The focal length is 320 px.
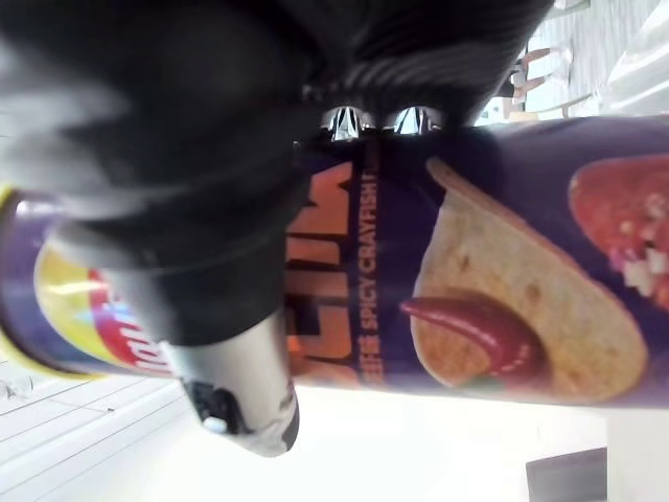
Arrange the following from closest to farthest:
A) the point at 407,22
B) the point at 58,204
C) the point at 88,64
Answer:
the point at 88,64, the point at 407,22, the point at 58,204

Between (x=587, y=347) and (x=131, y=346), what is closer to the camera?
(x=587, y=347)

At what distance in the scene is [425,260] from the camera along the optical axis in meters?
0.074

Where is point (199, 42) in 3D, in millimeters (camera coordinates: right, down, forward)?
(-16, -27, 40)

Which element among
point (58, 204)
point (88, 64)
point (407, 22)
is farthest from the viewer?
point (58, 204)

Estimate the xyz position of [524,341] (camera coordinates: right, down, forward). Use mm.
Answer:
(45, 18, 72)

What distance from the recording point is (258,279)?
62 millimetres

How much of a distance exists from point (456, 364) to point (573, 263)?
34 mm

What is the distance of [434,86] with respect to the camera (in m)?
0.076

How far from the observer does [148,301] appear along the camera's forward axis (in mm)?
60

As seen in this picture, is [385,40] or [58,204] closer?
[385,40]

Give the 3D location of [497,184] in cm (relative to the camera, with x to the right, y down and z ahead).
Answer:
(3.9, -1.8, 7.3)

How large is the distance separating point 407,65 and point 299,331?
0.218ft

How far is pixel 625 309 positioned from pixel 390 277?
0.049 metres

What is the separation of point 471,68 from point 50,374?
162mm

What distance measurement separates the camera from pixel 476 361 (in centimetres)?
7.5

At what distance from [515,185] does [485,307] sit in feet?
0.094

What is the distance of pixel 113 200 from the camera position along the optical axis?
1.96 inches

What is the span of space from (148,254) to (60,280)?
0.058 meters

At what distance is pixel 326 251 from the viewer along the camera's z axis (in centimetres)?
7.8

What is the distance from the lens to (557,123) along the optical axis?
7.8 centimetres

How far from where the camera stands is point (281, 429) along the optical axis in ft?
0.279

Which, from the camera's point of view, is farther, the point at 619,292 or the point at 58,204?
the point at 58,204
